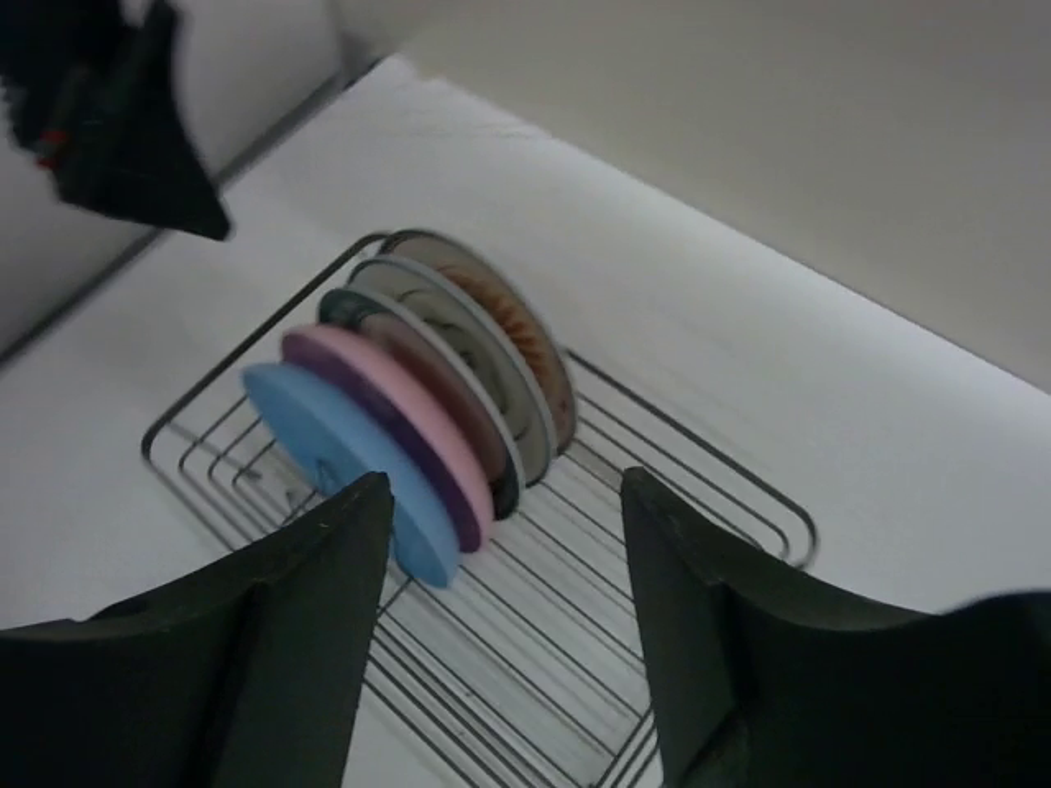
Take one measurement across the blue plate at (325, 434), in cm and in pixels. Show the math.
Real size ≈ 18.1 cm
Opposite edges: (255, 364), (457, 566)
Size in pixels = √((457 − 255)² + (566 − 364)²) = 286 px
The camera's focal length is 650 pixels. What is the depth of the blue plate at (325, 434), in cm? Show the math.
Depth = focal length × real size / size in pixels = 650 × 18.1 / 286 = 41.1 cm
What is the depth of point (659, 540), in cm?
10.3
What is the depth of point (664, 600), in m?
0.100
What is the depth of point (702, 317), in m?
0.603
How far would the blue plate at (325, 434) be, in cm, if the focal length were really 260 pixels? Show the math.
Depth = focal length × real size / size in pixels = 260 × 18.1 / 286 = 16.5 cm
